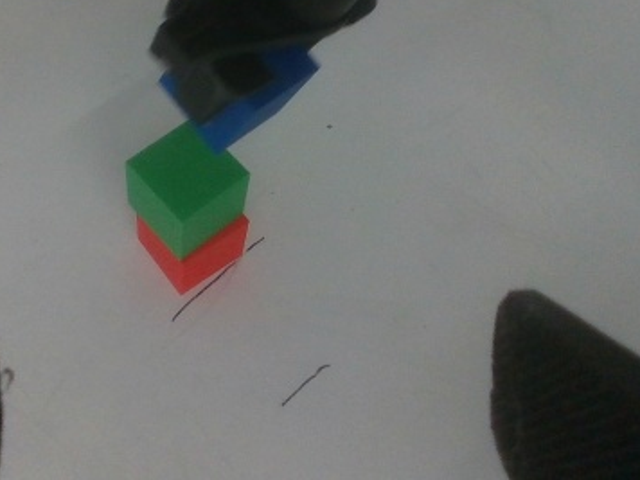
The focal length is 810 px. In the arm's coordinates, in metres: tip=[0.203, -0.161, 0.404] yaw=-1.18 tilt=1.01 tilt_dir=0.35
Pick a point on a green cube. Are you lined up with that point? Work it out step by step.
Green cube: pixel (186, 180)
Spot straight below the gripper: below the picture
Offset right in the picture ~ -0.012 m
Offset up in the picture ~ 0.195 m
Picture right, in the arm's axes = (cos(yaw), sin(yaw)) = (cos(-1.18), sin(-1.18)) = (0.381, -0.925)
Picture up, in the arm's axes = (-sin(yaw), cos(yaw)) = (0.925, 0.381)
Move = offset right * picture right + offset up * picture up = -0.012 * (0.381, -0.925) + 0.195 * (0.925, 0.381) = (0.176, 0.085) m
Target = tip + move = (0.203, -0.161) + (0.176, 0.085) = (0.379, -0.076) m
Distance to move = sqrt(0.176**2 + 0.085**2) = 0.195 m
Lined up (within 0.02 m)? 0.195 >= 0.02, so no
